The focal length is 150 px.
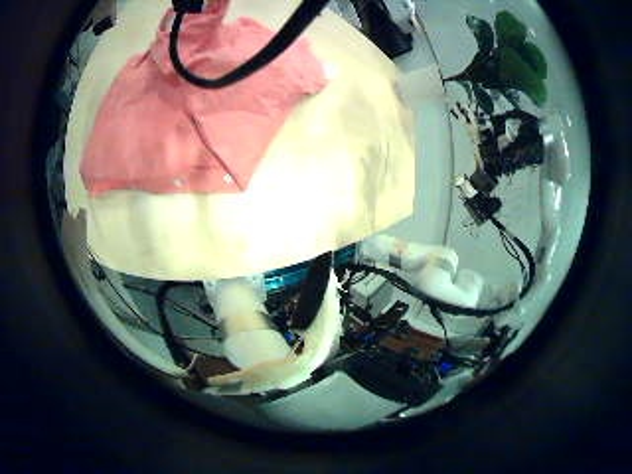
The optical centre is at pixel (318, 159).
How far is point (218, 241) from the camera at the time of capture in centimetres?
19.4

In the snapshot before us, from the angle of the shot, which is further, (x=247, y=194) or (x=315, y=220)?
(x=315, y=220)

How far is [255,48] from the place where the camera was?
17.6 centimetres

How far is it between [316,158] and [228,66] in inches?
9.21

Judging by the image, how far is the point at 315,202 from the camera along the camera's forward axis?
31.2 centimetres

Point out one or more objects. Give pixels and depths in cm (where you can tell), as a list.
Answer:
- counter (326, 168): 33.5 cm
- leafy plant (510, 60)

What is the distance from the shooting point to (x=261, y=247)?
0.237 m

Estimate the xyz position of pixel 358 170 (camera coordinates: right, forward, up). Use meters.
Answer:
(0.110, 0.402, -0.030)

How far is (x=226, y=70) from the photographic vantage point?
142 mm

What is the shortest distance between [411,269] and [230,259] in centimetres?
43.8

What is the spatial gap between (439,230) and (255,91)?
4.110 ft

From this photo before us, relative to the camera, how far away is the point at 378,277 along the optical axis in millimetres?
932

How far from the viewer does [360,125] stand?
0.415m

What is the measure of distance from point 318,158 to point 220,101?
21.8 cm

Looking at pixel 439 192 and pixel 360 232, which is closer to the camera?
pixel 360 232

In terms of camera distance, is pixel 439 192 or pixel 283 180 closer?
pixel 283 180

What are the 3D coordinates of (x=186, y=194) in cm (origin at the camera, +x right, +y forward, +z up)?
(-19.6, 17.2, -5.1)

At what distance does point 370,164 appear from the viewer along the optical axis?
43.7cm
